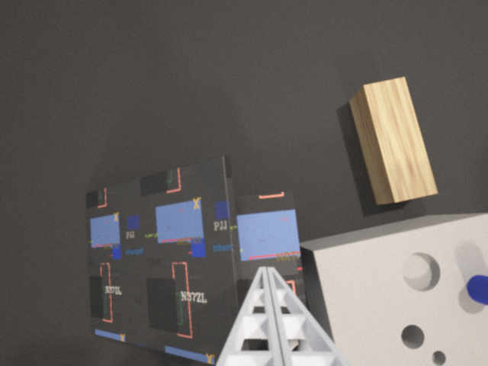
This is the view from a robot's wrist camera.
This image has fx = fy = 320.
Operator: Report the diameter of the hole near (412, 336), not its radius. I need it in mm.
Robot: About 15 millimeters
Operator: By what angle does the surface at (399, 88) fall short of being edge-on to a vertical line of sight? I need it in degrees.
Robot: About 90°
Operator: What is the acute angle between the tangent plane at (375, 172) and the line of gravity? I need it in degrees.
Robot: About 0°
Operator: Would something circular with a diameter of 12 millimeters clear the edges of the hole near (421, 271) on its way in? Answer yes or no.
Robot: Yes
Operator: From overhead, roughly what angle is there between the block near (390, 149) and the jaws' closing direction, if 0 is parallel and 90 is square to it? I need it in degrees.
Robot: About 78°
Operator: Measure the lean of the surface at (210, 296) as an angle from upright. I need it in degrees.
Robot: About 51°
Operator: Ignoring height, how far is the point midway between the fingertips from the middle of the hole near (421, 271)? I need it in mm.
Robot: About 106 millimeters
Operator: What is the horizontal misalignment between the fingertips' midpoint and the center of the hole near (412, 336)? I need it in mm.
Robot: About 108 millimeters
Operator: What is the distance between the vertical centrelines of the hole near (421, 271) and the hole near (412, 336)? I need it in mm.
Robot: About 42 millimeters
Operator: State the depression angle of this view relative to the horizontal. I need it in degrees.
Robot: About 83°
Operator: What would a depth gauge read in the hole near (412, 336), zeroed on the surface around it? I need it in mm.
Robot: About 18 millimeters
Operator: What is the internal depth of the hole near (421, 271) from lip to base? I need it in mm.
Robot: About 7 millimeters
